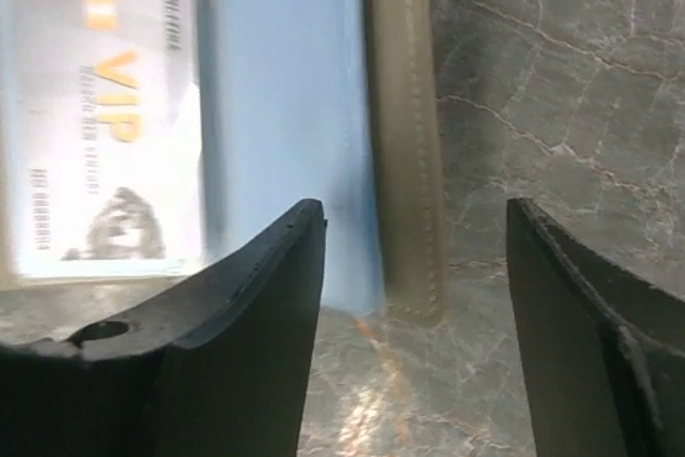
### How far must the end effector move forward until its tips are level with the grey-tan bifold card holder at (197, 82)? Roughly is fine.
5 centimeters

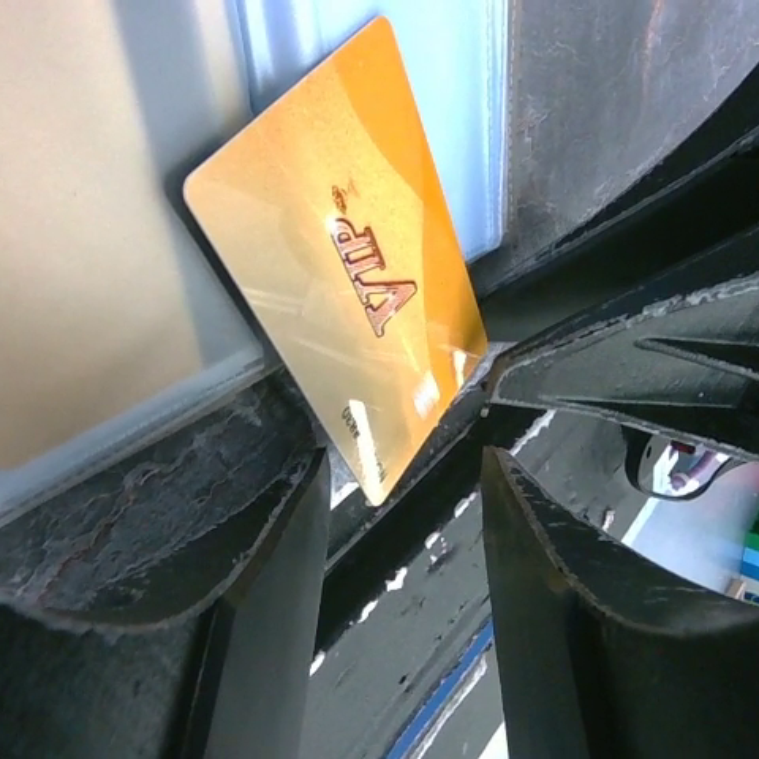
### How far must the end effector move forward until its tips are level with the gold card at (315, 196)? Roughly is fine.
2 centimeters

